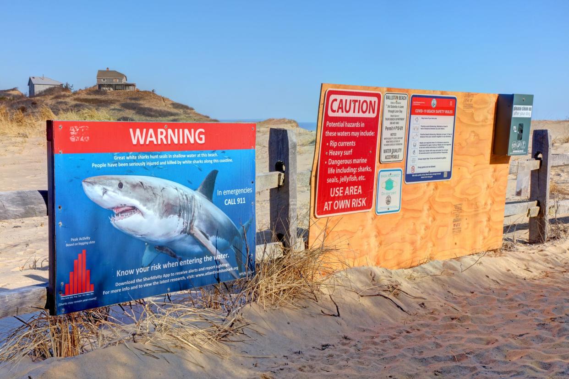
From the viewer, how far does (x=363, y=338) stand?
14.7 ft

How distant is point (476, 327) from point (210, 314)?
265 cm

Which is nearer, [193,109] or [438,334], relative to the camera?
[438,334]

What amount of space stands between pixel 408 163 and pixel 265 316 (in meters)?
2.75

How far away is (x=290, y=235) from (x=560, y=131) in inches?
955

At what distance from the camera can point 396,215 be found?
19.7 ft

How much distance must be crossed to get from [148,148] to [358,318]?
266cm

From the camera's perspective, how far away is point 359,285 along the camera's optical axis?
543cm

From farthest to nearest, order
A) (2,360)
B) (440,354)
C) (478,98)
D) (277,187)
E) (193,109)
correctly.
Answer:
(193,109) > (478,98) > (277,187) > (440,354) > (2,360)

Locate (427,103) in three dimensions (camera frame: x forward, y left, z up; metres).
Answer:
(6.04, -1.78, 1.08)

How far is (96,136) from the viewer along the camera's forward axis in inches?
142

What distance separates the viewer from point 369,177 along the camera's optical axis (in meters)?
5.63

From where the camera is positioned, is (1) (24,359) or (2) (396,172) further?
(2) (396,172)

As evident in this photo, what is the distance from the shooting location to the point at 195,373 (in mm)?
3482

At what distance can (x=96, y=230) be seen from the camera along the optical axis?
3.66 m

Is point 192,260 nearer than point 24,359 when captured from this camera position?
No

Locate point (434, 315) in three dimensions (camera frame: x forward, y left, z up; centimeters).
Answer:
(518, -161, -134)

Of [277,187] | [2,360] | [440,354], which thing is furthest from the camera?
[277,187]

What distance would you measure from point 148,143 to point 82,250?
3.16 feet

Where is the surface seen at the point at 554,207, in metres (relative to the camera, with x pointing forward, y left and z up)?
(8.20, -4.57, -0.31)

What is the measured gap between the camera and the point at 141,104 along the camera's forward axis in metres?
40.6

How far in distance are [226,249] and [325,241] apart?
133 centimetres

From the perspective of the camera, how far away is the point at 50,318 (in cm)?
358
